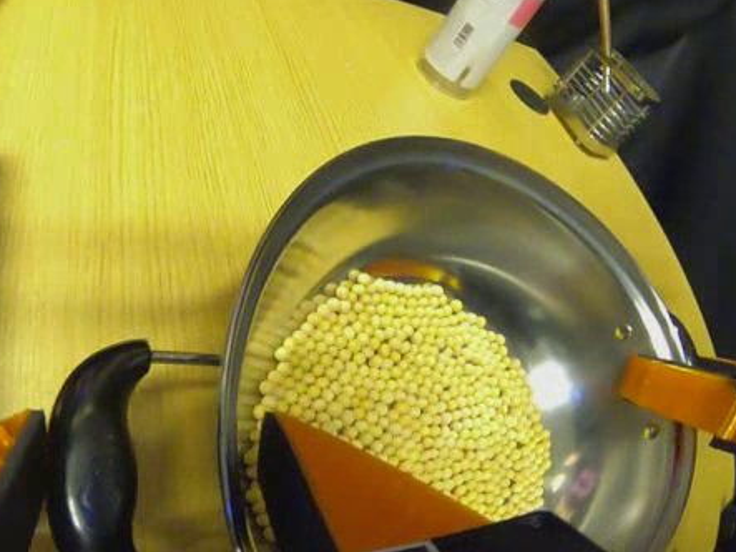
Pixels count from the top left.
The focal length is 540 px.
If you measured straight from the steel pot at x=509, y=260 to pixel x=480, y=428 with a ruler, what would you get?
93 millimeters
Ranking pixel x=547, y=127 and pixel x=0, y=341 by distance from the camera, which comes out farther?
Pixel x=547, y=127
Pixel x=610, y=160 is it farther from camera than the steel pot at x=509, y=260? Write 1 for yes and 0 for no.
1
